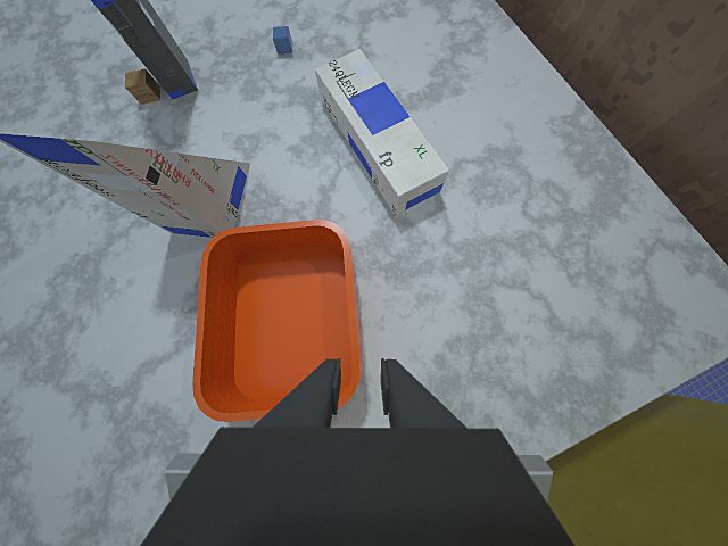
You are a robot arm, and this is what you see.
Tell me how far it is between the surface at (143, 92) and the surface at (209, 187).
0.222 metres.

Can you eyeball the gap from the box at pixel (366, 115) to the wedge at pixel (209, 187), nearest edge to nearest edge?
0.121 metres.

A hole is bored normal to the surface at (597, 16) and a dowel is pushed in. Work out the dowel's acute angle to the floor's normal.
90°.

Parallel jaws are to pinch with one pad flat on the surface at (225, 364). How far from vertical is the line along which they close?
90°.

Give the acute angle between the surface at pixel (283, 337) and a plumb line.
90°.

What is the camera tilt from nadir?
15°.

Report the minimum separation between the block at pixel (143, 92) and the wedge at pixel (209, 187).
0.113 metres.

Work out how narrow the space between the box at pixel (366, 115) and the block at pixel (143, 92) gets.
0.221 metres.

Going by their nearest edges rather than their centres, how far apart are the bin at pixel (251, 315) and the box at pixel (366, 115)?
0.069 metres.

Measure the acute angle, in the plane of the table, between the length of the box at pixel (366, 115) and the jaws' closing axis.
61°.

